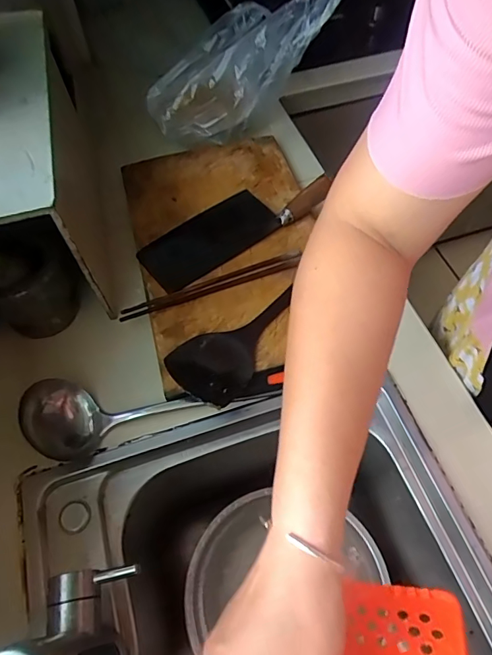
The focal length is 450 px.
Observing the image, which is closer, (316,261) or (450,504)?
(316,261)

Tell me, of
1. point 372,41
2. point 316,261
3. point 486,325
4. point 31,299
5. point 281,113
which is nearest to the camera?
point 316,261

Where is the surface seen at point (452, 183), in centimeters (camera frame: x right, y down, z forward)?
(11.8, -8.3, 25.9)

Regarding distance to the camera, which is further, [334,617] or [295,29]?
[295,29]

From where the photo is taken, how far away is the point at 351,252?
0.287 meters

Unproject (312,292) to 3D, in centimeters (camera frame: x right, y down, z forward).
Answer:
(4.4, -2.3, 29.5)

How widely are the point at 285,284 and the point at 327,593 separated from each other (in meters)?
0.402

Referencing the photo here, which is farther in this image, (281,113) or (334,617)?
(281,113)

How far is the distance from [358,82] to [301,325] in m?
0.790

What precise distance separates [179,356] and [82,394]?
116 mm

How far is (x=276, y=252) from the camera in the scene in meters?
0.624

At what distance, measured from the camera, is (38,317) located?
21.09 inches

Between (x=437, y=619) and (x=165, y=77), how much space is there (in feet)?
2.692

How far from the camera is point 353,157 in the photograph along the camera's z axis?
0.311 meters

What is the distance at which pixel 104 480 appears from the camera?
0.493m

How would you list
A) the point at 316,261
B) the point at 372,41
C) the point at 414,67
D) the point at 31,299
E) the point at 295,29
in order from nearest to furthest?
1. the point at 414,67
2. the point at 316,261
3. the point at 31,299
4. the point at 295,29
5. the point at 372,41

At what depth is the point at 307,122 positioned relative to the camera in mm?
906

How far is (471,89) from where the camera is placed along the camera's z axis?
222mm

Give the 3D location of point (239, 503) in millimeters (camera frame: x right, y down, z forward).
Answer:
(-8, 238, 610)

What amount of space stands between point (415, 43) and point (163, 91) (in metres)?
0.646

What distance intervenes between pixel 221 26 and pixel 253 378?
1.893 feet

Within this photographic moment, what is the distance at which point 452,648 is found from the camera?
284mm

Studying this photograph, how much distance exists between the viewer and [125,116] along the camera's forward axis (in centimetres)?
79.4
